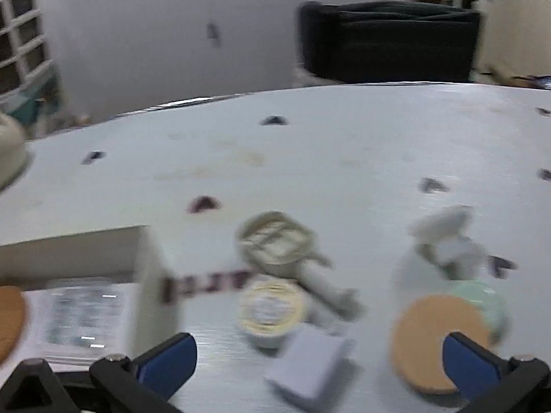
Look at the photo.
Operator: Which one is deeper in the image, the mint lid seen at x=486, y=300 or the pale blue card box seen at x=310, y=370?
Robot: mint lid
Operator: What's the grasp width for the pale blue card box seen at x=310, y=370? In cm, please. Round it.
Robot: 4
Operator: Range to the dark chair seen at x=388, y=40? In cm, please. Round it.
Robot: 63
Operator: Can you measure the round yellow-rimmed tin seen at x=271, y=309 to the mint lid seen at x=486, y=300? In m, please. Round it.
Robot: 0.16
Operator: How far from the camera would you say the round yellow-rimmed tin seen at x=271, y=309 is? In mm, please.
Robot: 263
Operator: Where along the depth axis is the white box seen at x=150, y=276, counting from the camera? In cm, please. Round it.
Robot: 27
